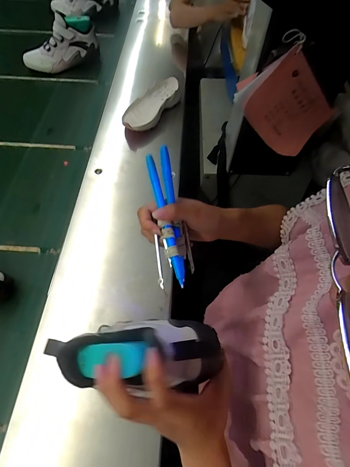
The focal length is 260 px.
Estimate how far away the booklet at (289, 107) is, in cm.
50.3
